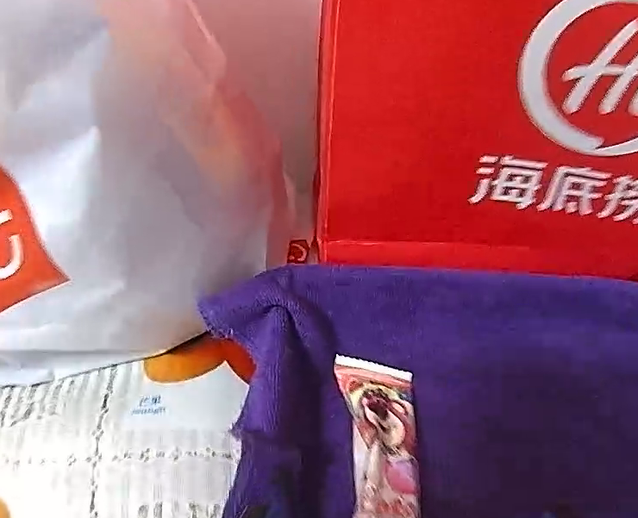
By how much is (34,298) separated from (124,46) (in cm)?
10.3

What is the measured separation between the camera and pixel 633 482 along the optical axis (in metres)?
0.203

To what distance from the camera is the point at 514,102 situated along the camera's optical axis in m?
0.194

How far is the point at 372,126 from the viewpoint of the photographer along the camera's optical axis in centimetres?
20.5

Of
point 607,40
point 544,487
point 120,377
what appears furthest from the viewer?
point 120,377

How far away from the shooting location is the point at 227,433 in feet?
0.742

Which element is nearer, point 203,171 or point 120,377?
point 203,171

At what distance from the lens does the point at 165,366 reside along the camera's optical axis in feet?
0.832

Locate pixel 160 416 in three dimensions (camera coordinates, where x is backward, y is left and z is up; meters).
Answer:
(-0.232, 0.076, -0.069)

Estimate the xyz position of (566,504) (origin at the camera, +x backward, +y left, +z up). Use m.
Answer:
(-0.197, -0.109, -0.106)

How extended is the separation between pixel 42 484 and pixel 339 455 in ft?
0.464

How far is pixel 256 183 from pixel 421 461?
0.148m

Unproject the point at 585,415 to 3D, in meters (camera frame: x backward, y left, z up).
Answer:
(-0.232, -0.133, -0.075)

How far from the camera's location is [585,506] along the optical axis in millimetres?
196

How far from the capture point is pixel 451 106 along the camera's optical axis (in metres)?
0.197

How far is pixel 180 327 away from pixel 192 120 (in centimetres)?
9.9

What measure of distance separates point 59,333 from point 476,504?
0.643 ft

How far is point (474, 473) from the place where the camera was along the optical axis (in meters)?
0.211

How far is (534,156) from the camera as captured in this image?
21.1 cm

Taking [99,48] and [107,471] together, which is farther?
[107,471]

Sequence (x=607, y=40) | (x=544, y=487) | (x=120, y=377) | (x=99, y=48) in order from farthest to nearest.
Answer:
(x=120, y=377) > (x=544, y=487) > (x=607, y=40) > (x=99, y=48)

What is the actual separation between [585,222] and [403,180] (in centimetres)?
9.4

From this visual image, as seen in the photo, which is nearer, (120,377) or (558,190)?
(558,190)
